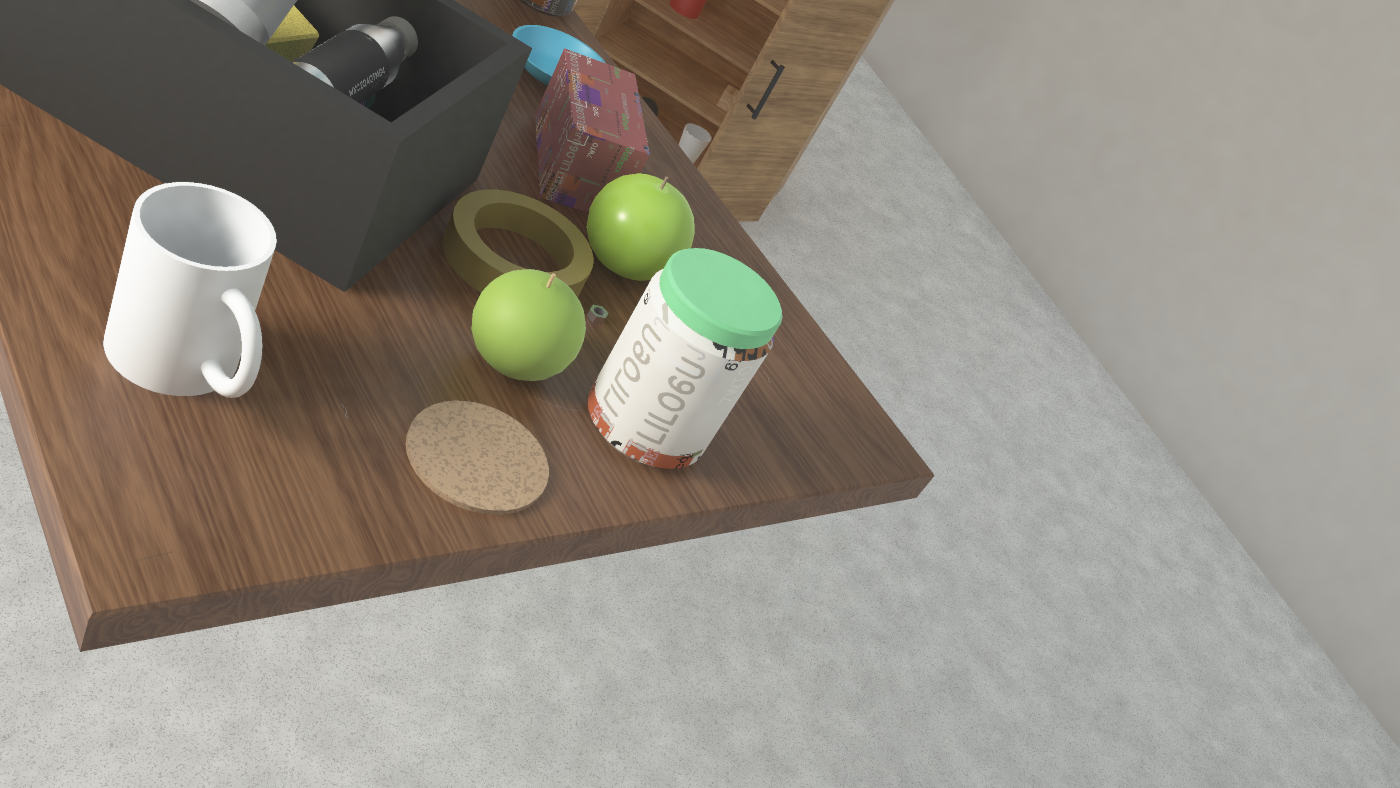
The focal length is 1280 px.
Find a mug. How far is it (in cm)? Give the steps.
Position in the image: (186, 300)
Opposite edges: (172, 394), (218, 188)
Size in the image = sqrt((218 - 172)^2 + (394 - 188)^2) = 211 px
Real size: about 11.5 cm
Depth = focal length * real size / size in the image = 1280 * 11.5 / 211 = 69.8 cm
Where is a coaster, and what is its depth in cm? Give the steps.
Position in the image: (477, 457)
Opposite edges: (411, 425), (543, 490)
Size in the image = sqrt((543 - 411)^2 + (490 - 425)^2) = 147 px
Real size: about 8.7 cm
Depth = focal length * real size / size in the image = 1280 * 8.7 / 147 = 75.8 cm
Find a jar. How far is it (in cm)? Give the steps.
Position in the image: (684, 358)
Opposite edges: (631, 458), (739, 262)
Size in the image = sqrt((739 - 631)^2 + (458 - 262)^2) = 224 px
Real size: about 14.3 cm
Depth = focal length * real size / size in the image = 1280 * 14.3 / 224 = 81.7 cm
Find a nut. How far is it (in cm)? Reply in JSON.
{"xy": [597, 314], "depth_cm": 92.0}
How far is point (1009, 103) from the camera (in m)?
3.561
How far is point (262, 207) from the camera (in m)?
0.810
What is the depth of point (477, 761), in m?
1.620
